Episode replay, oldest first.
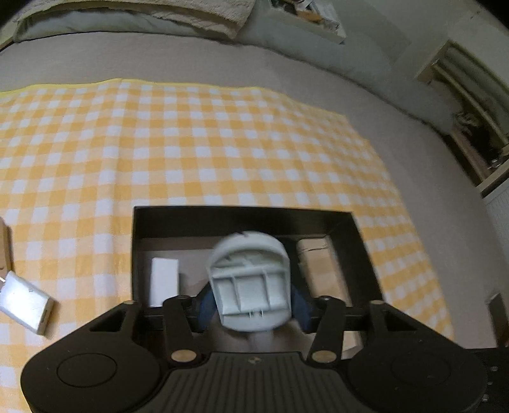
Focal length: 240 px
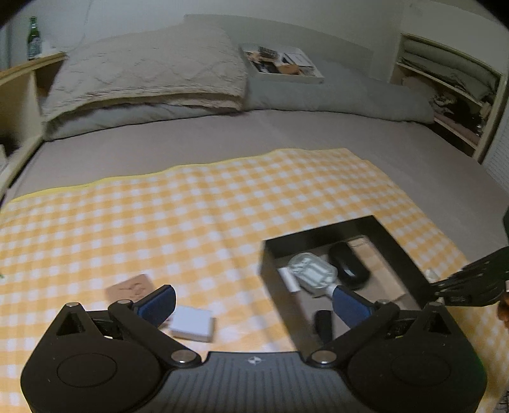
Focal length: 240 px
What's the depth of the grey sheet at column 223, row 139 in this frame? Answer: about 0.633 m
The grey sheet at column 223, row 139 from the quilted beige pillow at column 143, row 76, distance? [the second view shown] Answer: about 0.351 m
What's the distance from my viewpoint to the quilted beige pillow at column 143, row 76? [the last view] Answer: about 0.567 m
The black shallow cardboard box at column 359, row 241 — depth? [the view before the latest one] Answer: about 0.214 m
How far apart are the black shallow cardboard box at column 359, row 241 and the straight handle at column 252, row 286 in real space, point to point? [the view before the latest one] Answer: about 0.130 m
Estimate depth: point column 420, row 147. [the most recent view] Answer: about 0.851 m
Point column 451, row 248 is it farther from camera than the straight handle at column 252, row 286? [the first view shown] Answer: yep
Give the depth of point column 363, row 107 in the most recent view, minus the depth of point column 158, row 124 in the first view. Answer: 0.691 m
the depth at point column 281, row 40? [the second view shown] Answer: about 0.907 m
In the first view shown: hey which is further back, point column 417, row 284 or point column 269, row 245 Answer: point column 417, row 284
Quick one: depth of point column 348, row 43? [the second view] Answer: about 1.007 m
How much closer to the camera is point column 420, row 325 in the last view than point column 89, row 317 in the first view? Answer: 0.087 m
